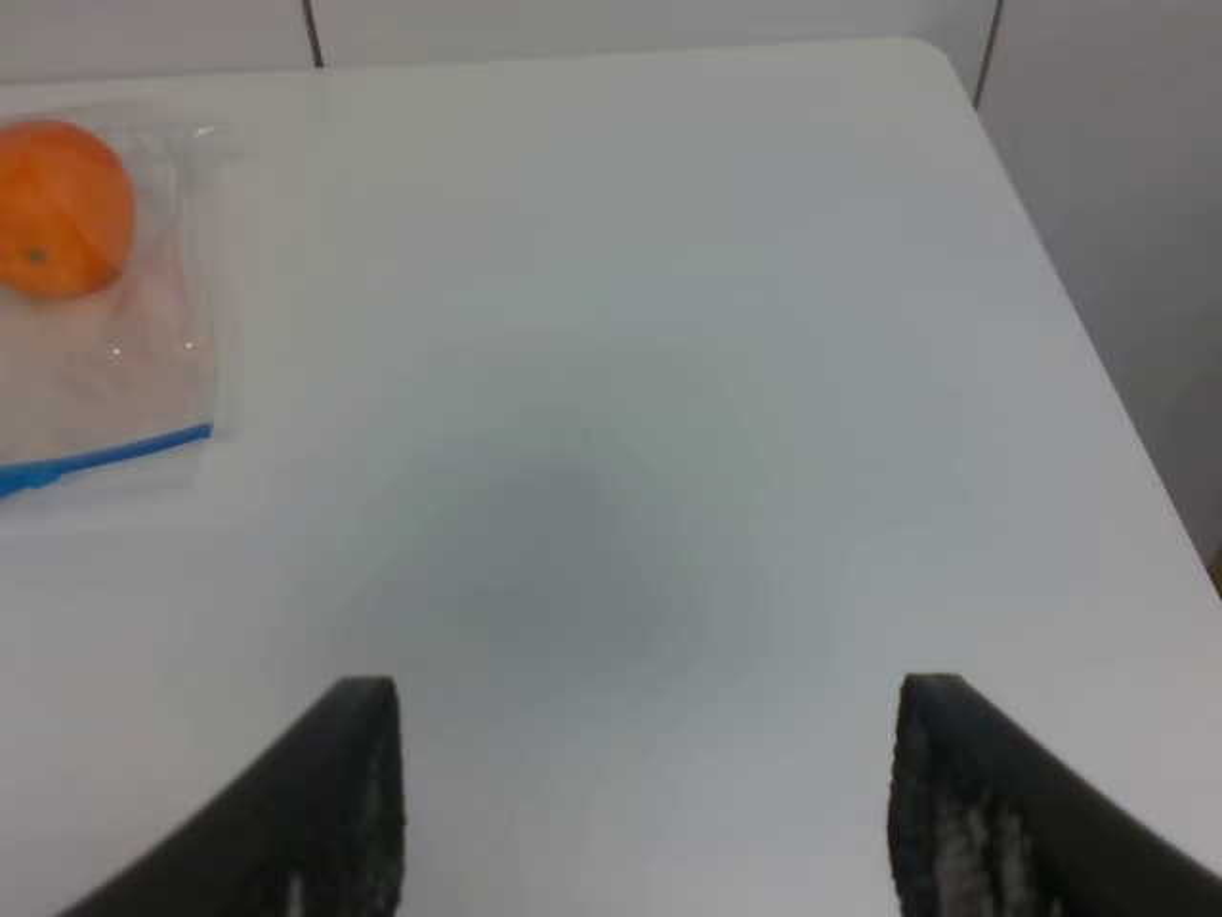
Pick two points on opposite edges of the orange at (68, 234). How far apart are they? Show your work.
Physical size ≈ 7.6 cm
Endpoints: (68, 123), (68, 297)
Size in the image = 297 - 123 = 174 px
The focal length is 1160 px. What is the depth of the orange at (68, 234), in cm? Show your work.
Distance = focal length · physical size / size in the image = 1160 · 7.6 / 174 = 50.7 cm
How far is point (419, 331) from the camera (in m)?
0.510
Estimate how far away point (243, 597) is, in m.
0.421
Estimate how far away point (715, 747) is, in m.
0.382
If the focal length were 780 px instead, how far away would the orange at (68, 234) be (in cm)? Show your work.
Distance = focal length · physical size / size in the image = 780 · 7.6 / 174 = 34.1 cm
